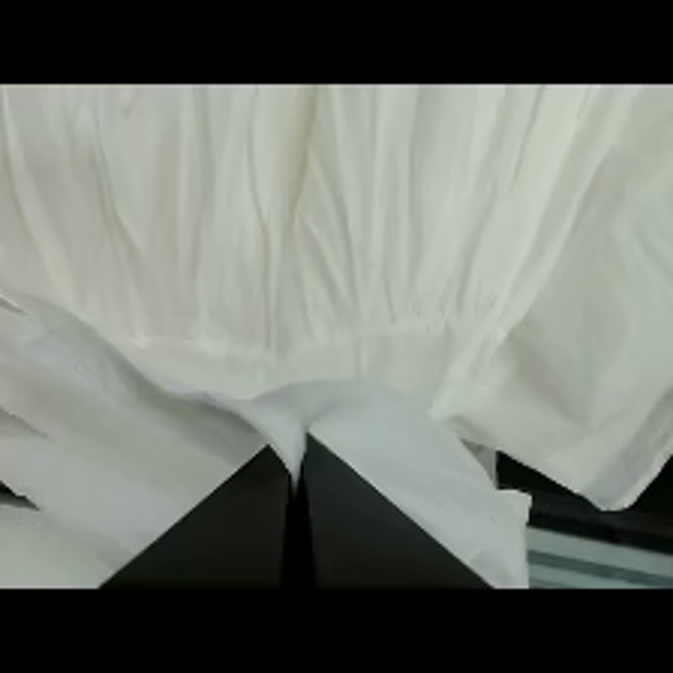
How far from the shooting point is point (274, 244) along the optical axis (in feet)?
1.152

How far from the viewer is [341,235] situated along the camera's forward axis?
1.129 feet

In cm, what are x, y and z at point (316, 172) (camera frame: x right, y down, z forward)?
(1.2, -9.9, 33.9)

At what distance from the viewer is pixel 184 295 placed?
36.1 centimetres

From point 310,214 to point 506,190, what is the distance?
96 millimetres

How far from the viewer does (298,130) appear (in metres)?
0.339

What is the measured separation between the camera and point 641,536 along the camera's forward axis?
0.447 meters

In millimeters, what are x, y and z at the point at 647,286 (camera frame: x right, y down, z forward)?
(167, -41, 325)

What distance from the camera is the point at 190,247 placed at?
356mm

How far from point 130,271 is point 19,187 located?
69mm

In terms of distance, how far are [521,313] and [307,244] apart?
11.5 centimetres

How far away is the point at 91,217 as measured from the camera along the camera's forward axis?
35.9cm

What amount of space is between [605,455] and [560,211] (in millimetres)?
122

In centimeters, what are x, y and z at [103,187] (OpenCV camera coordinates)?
(-9.7, -9.6, 35.4)

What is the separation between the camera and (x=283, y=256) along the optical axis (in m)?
0.352

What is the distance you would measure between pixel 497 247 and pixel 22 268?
0.242 m

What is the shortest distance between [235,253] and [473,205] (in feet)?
0.396

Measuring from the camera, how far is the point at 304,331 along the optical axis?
1.181 feet
